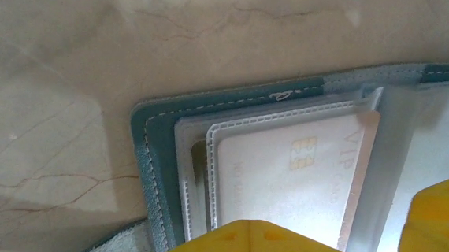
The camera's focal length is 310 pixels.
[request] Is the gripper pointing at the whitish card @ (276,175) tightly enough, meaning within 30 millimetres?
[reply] Yes
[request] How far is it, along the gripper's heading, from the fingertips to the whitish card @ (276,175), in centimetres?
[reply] 1
